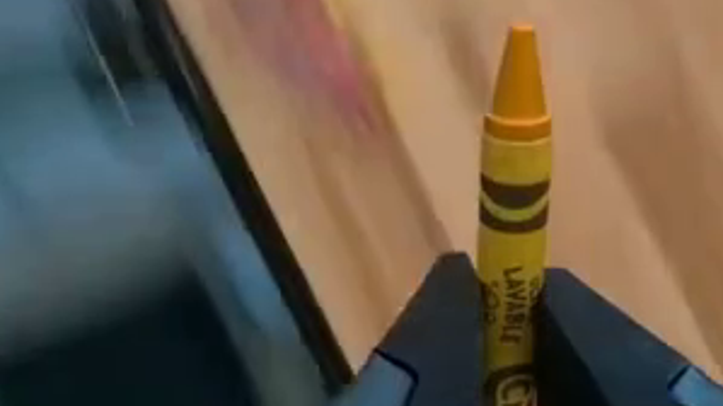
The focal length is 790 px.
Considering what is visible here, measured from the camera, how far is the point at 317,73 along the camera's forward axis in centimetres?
38.2

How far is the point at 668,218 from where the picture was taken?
11.74 inches

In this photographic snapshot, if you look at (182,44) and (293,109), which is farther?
(182,44)

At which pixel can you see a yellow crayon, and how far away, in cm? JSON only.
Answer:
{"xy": [509, 245], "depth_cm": 9.1}

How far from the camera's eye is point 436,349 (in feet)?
0.257

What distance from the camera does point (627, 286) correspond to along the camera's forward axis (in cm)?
31.7

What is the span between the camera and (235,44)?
40.9 centimetres

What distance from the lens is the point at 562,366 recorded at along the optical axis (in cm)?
8.1

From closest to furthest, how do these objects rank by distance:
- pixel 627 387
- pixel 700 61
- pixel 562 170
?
pixel 627 387 < pixel 700 61 < pixel 562 170

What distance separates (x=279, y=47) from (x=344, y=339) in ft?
0.508

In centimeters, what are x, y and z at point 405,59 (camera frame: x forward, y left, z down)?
(35.0, -2.0, -6.5)

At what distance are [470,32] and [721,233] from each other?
0.427 feet

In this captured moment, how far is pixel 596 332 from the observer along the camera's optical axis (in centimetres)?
8.2

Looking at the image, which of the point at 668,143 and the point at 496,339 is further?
the point at 668,143

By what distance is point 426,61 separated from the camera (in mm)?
344

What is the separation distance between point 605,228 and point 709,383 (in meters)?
0.255

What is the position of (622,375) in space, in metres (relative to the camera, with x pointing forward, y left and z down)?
(0.072, -0.024, 0.016)

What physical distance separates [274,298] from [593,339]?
0.371 meters
